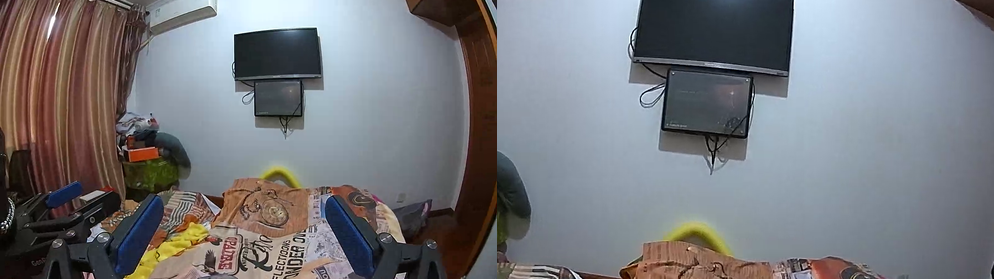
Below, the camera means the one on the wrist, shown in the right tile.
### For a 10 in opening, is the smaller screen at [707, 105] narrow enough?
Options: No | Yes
No

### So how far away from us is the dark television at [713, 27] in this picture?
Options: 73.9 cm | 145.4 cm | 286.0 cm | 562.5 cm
145.4 cm

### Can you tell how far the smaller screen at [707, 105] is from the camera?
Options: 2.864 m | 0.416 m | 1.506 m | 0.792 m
1.506 m

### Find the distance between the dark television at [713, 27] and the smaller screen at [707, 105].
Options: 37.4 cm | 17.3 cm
37.4 cm

